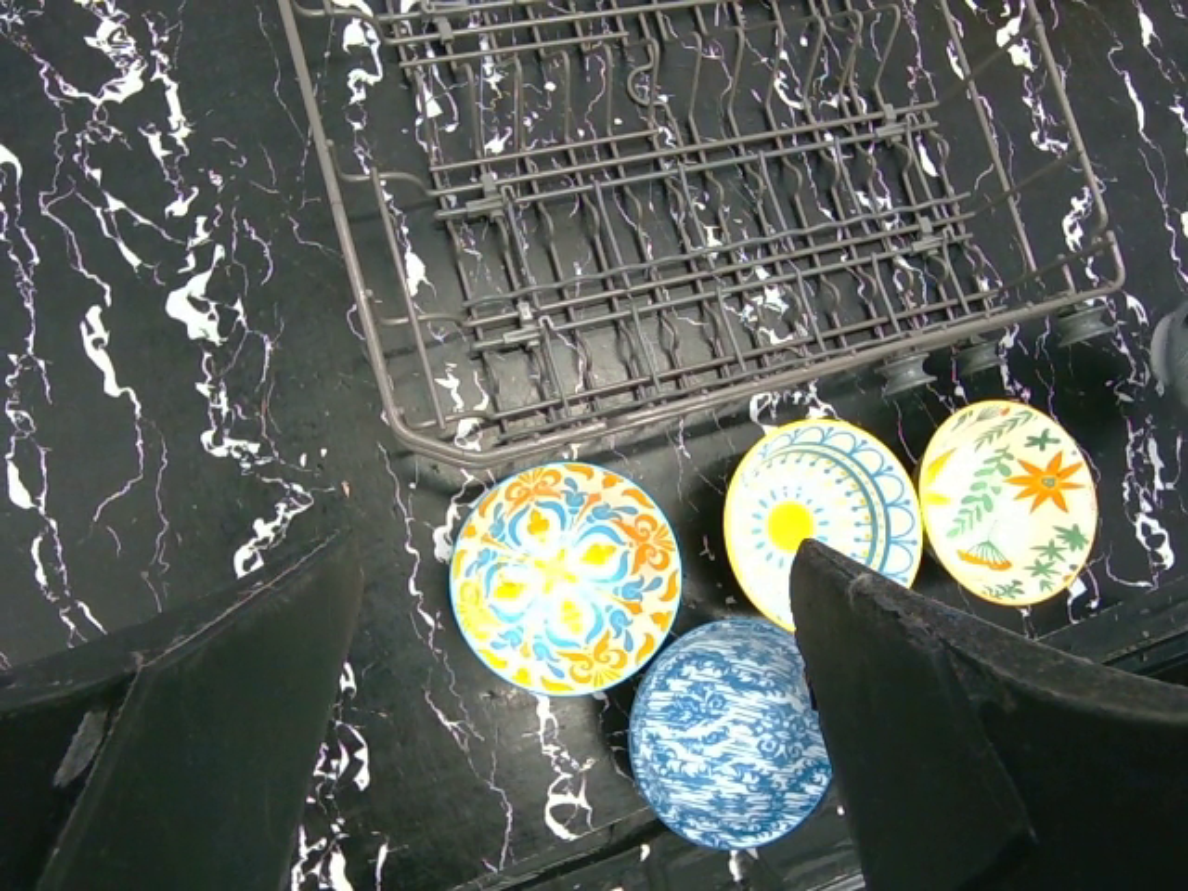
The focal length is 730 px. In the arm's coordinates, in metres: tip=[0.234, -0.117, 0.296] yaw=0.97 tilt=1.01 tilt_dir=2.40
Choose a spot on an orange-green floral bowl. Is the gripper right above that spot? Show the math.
Orange-green floral bowl: at (1008, 496)
Where the gripper would land: (480, 543)
Error right in the picture ≈ 0.347 m
Error up in the picture ≈ 0.031 m
Picture right, in the arm's axes = (cos(yaw), sin(yaw)) = (cos(0.97), sin(0.97)) = (0.565, 0.825)
Picture up, in the arm's axes = (-sin(yaw), cos(yaw)) = (-0.825, 0.565)
Move = error right · picture right + error up · picture up = 0.347 · (0.565, 0.825) + 0.031 · (-0.825, 0.565) = (0.170, 0.304) m
Target = tip + move = (0.234, -0.117) + (0.170, 0.304) = (0.404, 0.187) m
Distance to move = √(0.170² + 0.304²) = 0.348 m
Lined up (within 0.02 m)? 0.348 ≥ 0.02, so no
